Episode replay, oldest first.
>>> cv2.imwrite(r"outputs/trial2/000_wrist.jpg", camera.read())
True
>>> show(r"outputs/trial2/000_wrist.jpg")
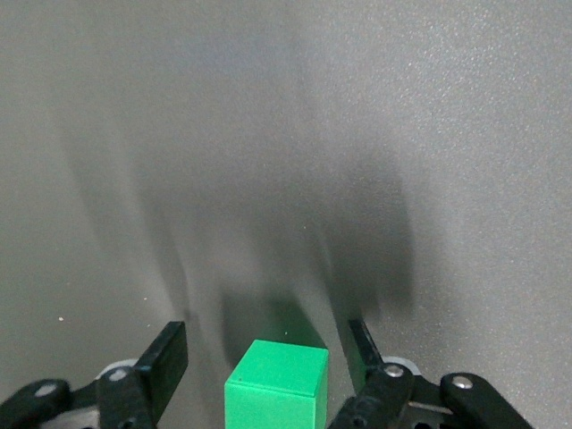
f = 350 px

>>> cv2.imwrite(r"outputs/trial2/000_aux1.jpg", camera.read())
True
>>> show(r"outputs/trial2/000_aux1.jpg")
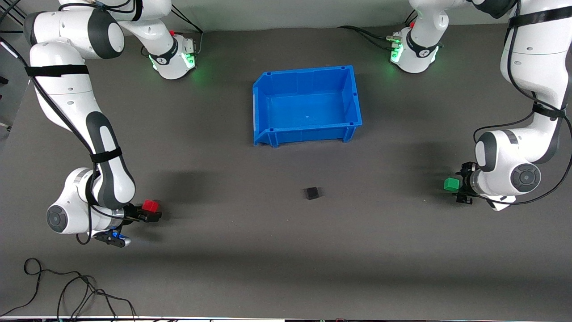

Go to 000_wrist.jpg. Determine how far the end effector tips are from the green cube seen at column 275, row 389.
The gap between the jaw tips and the green cube seen at column 275, row 389 is about 1.7 inches.
